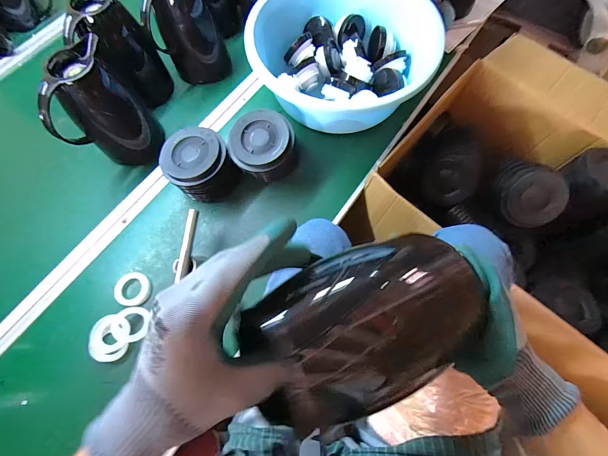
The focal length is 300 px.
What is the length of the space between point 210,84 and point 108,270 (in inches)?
19.15

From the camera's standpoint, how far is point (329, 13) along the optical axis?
2.287 ft

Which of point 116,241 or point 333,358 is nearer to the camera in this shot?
point 333,358

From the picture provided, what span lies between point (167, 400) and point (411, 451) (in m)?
0.340

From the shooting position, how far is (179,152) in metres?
0.549

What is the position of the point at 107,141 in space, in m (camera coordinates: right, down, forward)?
(-0.378, -0.168, 0.577)

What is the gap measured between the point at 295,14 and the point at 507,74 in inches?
19.73

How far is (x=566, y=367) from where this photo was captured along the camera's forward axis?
0.477m

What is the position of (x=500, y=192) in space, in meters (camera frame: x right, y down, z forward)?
(0.411, -0.075, 0.627)

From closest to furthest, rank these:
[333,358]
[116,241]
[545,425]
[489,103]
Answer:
[333,358] < [545,425] < [116,241] < [489,103]

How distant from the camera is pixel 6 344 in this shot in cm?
52.2

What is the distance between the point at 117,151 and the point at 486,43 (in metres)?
1.384

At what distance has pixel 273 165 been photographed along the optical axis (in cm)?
55.4

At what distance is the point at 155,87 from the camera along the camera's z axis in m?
0.661

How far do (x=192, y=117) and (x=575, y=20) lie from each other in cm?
135.9

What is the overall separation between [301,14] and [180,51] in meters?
0.280

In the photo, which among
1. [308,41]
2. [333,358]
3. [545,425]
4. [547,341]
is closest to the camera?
[333,358]

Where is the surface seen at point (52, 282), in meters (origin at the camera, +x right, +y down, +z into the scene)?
(-0.461, 0.099, 0.548)

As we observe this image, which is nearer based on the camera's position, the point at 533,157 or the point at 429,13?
the point at 429,13

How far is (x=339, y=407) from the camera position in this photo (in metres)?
0.209

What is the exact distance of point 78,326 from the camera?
0.570 meters

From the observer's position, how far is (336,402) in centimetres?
20.9

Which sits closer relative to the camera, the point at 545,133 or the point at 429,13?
the point at 429,13
